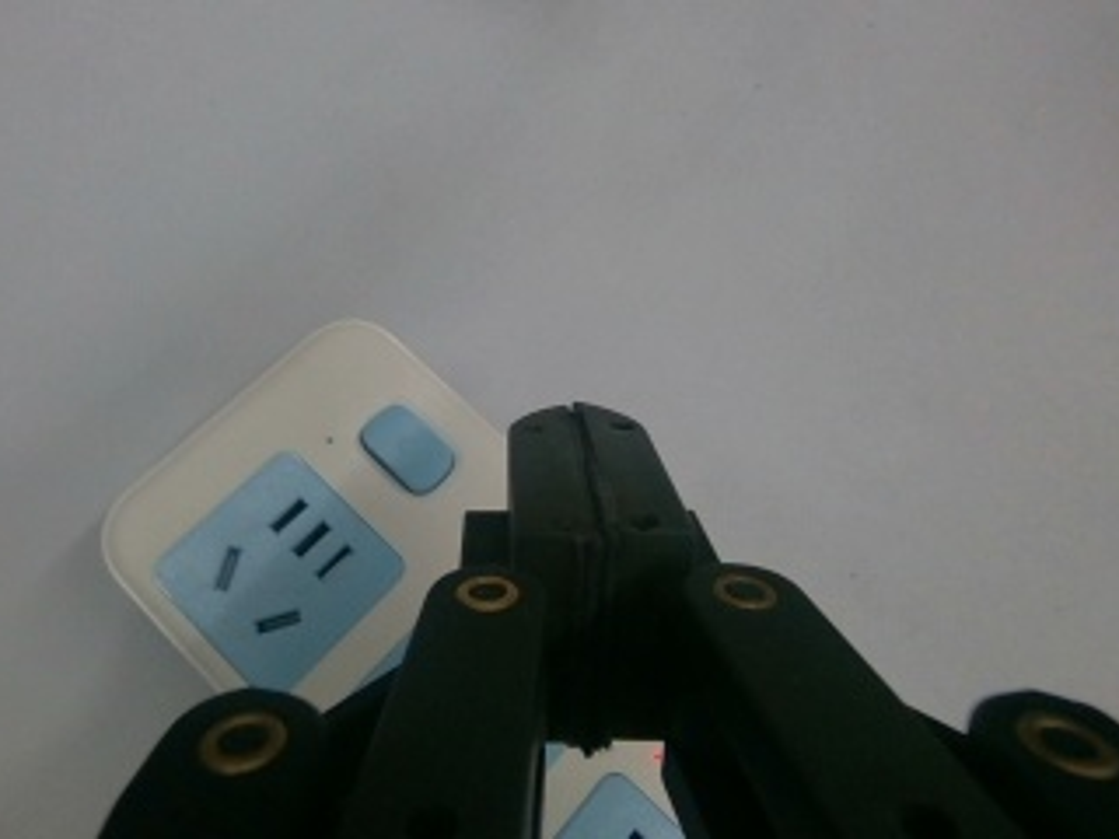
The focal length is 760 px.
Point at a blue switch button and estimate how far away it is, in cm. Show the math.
Location: (407, 452)
Opposite edges: (375, 414), (442, 480)
Size in pixels = sqrt((442 - 375)^2 + (480 - 414)^2) = 94 px
True size ≈ 1.9 cm
Depth = focal length * true size / size in pixels = 760 * 1.9 / 94 = 15.4 cm
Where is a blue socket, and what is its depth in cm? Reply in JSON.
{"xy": [274, 568], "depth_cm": 13.9}
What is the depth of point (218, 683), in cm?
13.2
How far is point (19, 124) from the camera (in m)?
0.197
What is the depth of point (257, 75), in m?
0.209
